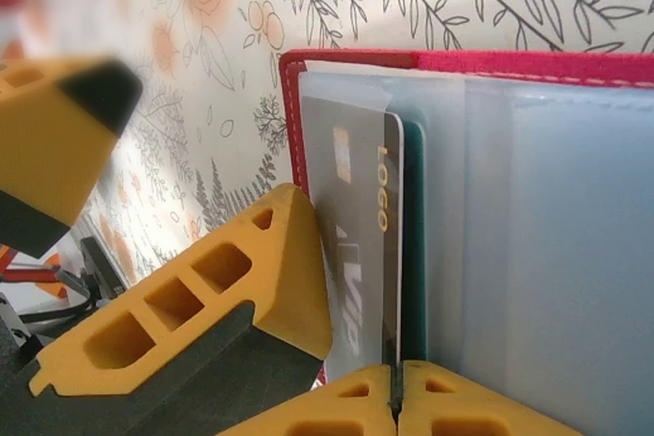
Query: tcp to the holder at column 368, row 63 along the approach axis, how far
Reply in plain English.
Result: 3.9 cm.
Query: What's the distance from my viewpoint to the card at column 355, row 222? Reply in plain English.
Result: 11.1 cm.
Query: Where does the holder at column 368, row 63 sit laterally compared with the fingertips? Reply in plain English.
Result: 0.6 cm to the left.
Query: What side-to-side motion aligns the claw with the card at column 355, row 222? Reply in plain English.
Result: Approximately 0.9 cm to the left.
